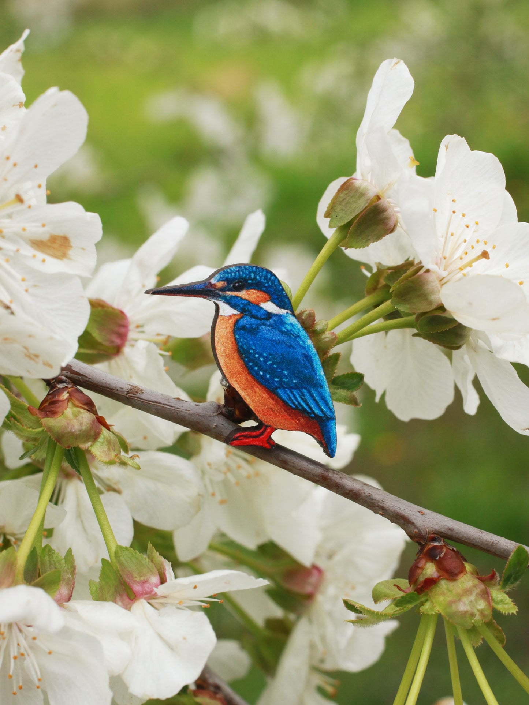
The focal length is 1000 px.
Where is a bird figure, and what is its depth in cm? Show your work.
Pixel: (265, 355)
Edge pixels: (217, 270), (330, 456)
Size in the image = sqrt((330 - 217)**2 + (456 - 270)**2) = 218 px
Actual size ~ 2.8 cm
Depth = focal length * actual size / size in the image = 1000 * 2.8 / 218 = 12.8 cm
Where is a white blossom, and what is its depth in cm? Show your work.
Pixel: (381, 160)
Edge pixels: (371, 264), (391, 60)
Size in the image = sqrt((391 - 371)**2 + (264 - 60)**2) = 205 px
Actual size ~ 2.9 cm
Depth = focal length * actual size / size in the image = 1000 * 2.9 / 205 = 14.1 cm
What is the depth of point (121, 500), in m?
0.152
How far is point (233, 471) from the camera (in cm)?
17.8
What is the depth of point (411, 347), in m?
0.159
